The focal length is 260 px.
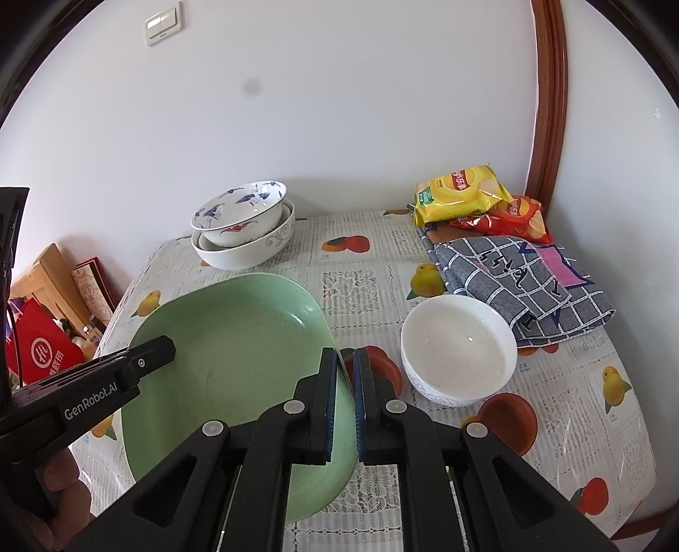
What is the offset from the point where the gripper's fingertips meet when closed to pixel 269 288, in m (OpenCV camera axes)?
(-0.049, -0.037, 0.031)

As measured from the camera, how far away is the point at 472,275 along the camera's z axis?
0.985ft

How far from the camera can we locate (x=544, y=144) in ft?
1.349

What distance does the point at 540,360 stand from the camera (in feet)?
0.851

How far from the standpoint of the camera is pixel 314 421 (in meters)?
0.072

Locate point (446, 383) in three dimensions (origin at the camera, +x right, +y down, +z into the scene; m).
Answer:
(0.111, 0.102, 0.259)

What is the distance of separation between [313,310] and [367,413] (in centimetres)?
8.4

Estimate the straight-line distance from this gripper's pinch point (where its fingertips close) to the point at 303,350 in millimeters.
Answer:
34

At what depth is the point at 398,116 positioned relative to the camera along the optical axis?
1.408 ft

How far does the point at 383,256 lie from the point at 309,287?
0.445 feet

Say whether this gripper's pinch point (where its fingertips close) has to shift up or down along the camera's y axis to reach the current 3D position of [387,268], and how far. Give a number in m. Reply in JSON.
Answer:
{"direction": "up", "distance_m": 0.069}

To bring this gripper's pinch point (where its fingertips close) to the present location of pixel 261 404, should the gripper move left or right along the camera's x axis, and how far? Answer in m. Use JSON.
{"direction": "left", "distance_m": 0.054}

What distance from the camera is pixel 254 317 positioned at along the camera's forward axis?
163 millimetres

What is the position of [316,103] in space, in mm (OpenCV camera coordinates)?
(-54, -354, 405)

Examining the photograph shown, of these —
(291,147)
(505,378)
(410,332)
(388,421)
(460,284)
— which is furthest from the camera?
(291,147)

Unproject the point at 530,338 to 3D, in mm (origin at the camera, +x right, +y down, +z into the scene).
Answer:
(231, 60, 262)

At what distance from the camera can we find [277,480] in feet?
0.153

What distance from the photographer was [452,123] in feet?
1.431

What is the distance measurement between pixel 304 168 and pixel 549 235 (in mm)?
495

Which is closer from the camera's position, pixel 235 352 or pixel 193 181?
pixel 235 352

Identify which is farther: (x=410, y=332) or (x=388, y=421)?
(x=410, y=332)

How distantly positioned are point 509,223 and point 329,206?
36.9 cm

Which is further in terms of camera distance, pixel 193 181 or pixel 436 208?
pixel 193 181

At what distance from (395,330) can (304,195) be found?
0.360 m

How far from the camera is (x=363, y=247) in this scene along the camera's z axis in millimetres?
452

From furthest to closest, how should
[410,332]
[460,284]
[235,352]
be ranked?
[460,284] > [410,332] > [235,352]

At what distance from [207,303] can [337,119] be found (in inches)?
17.38
